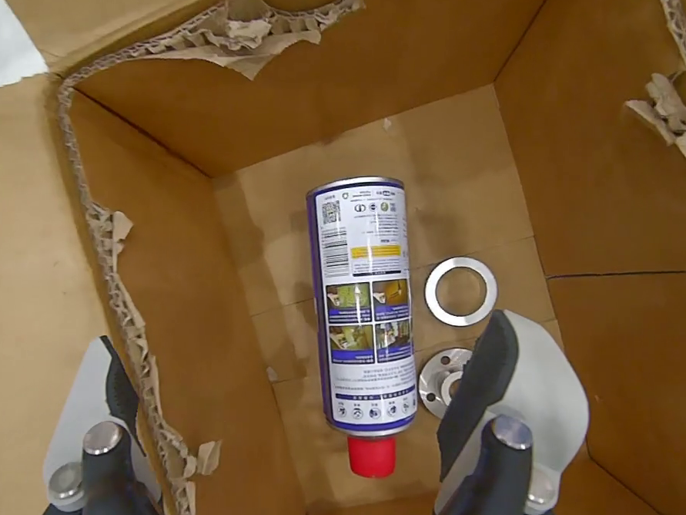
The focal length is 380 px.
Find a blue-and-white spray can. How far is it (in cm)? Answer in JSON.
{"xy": [365, 308], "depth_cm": 23.2}
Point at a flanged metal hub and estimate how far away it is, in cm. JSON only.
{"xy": [443, 377], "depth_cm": 27.9}
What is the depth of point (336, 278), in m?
0.235
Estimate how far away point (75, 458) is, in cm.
7.9
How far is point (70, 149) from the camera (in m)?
0.157
